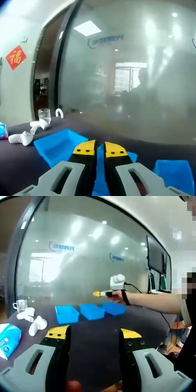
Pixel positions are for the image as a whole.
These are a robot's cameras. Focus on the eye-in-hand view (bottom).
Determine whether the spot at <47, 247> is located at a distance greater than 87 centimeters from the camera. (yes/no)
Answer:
No.
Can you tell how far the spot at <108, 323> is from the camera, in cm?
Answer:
Approximately 45.6 centimeters.
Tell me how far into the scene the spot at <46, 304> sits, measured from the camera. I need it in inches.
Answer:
It's 25.6 inches away.
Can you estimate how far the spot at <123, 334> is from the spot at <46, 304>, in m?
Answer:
Approximately 0.733 meters.
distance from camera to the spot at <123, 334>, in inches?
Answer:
About 3.5 inches.
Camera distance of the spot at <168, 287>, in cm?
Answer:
Estimated at 242.6 centimeters.
